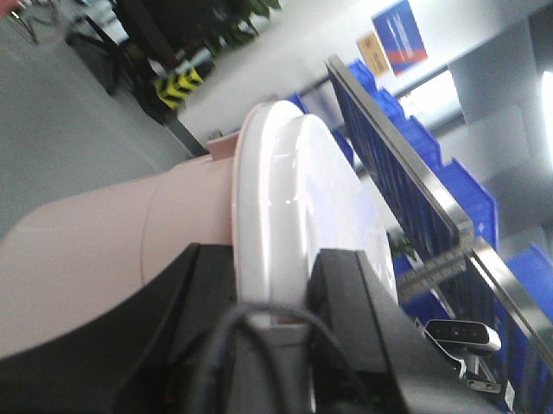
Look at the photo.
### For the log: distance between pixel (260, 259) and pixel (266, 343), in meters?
0.021 meters

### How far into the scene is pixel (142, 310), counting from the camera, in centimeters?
8.3 centimeters

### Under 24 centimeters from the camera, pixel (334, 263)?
yes

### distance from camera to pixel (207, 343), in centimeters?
8.5 centimeters

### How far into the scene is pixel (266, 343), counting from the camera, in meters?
0.101 meters

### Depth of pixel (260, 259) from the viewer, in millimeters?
110 millimeters

